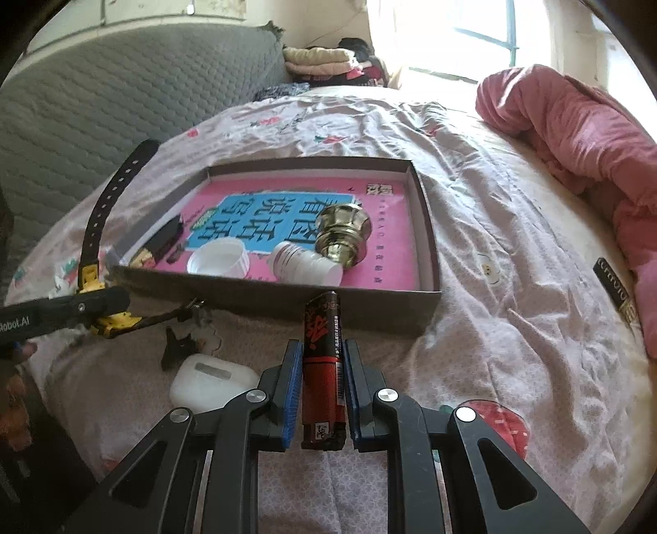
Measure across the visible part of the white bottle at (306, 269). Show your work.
Real span ≈ 5.2 cm
Endpoints: (269, 255), (339, 283)
Span in the image = √((339 − 269)² + (283 − 255)²) = 75 px
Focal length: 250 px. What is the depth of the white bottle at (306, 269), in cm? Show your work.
Depth = focal length × real span / span in the image = 250 × 5.2 / 75 = 17.3 cm
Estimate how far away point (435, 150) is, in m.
0.389
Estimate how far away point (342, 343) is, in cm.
11.7
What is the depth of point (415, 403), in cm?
7.3
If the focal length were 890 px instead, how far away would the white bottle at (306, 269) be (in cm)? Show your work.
Depth = focal length × real span / span in the image = 890 × 5.2 / 75 = 61.7 cm
